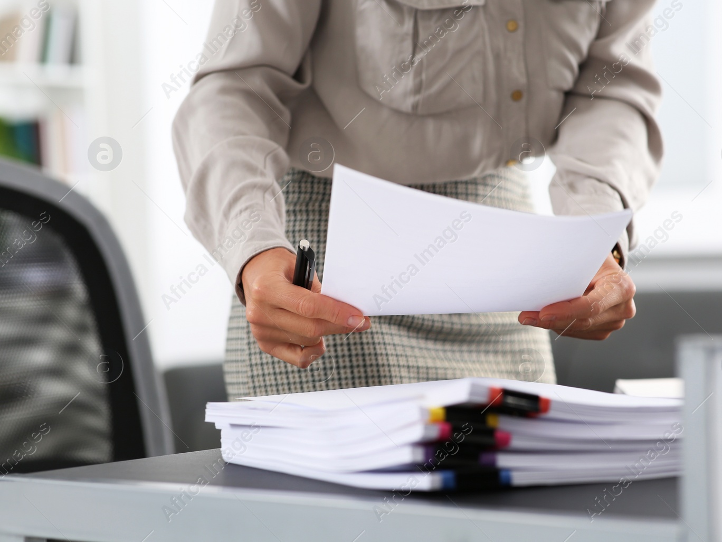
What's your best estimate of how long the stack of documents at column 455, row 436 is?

Approx. 39.1 centimetres

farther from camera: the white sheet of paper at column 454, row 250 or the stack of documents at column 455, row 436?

The white sheet of paper

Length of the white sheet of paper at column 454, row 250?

Approx. 26.0 centimetres

